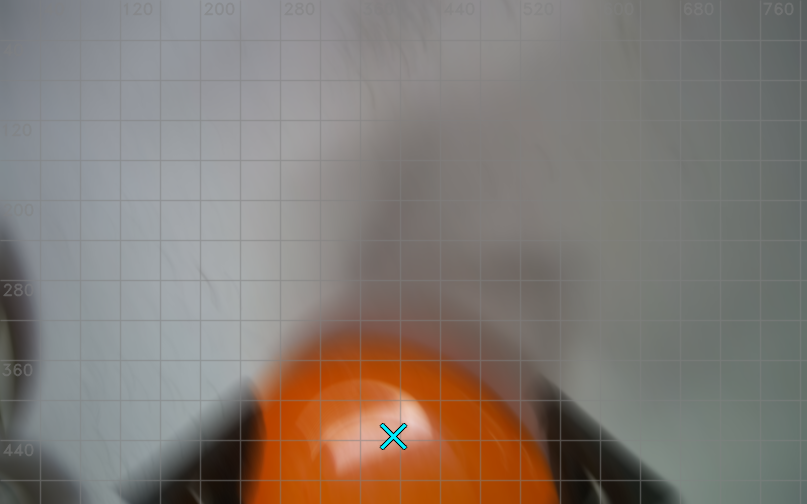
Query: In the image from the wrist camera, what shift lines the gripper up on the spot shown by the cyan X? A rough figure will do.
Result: 3mm left and 41mm down
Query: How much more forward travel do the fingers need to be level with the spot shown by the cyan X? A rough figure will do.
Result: ~17mm
